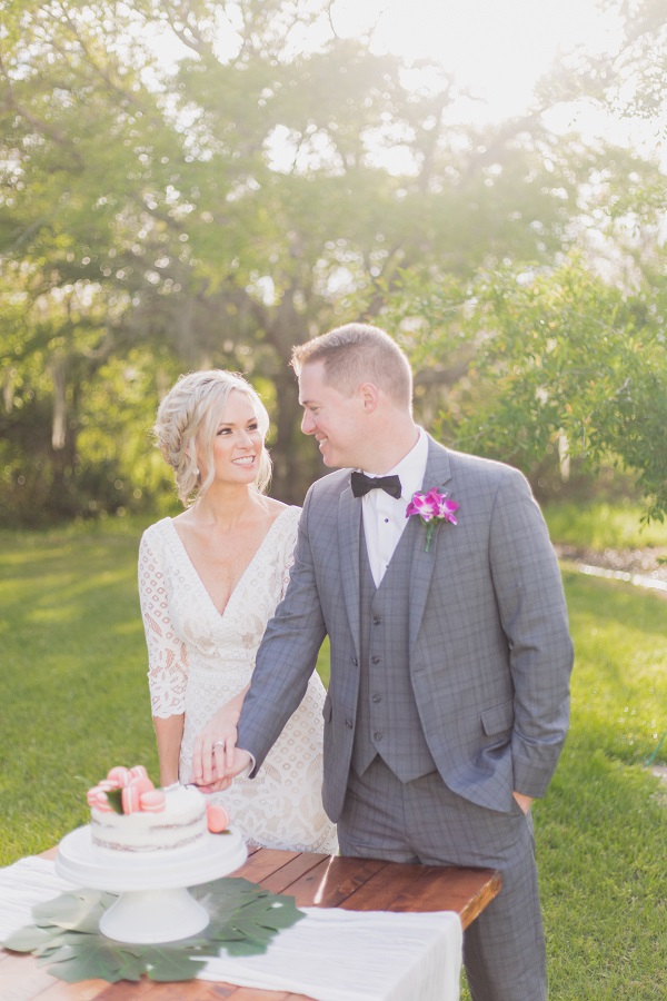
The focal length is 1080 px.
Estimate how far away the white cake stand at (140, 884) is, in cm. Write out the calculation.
Edges: (56, 854), (245, 862)
Real size: about 37.9 cm
Size in the image = sqrt((245 - 56)^2 + (862 - 854)^2) = 189 px
Depth = focal length * real size / size in the image = 1080 * 37.9 / 189 = 216.6 cm
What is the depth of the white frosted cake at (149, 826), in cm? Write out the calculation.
Edges: (92, 839), (206, 808)
Real size: about 23.2 cm
Size in the image = sqrt((206 - 92)^2 + (839 - 808)^2) = 118 px
Depth = focal length * real size / size in the image = 1080 * 23.2 / 118 = 212.3 cm
